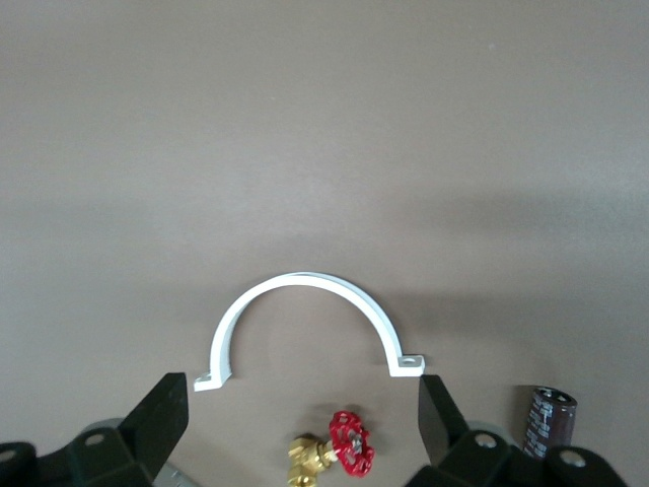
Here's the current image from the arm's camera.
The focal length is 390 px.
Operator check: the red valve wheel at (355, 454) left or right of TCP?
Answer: right
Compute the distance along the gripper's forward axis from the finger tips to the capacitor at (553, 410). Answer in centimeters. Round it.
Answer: 12
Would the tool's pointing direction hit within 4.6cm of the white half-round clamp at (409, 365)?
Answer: no
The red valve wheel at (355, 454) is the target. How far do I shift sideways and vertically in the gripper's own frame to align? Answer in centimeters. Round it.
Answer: 3 right and 11 down
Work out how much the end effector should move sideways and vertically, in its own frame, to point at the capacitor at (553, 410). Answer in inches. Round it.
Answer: 7 right and 3 down
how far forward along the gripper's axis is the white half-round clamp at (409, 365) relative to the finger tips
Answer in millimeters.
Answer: 146
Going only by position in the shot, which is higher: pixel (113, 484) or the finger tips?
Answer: the finger tips
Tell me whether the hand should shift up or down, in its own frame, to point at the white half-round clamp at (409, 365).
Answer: down
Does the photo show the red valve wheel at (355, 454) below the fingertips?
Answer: yes
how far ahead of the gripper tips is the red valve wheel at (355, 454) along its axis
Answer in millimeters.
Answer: 135
